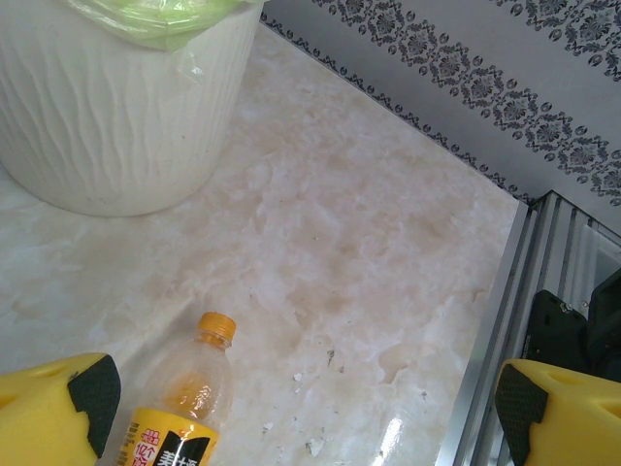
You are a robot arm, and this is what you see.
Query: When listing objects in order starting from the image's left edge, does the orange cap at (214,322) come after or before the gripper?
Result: Before.
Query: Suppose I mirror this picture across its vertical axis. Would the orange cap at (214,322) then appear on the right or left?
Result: Right.
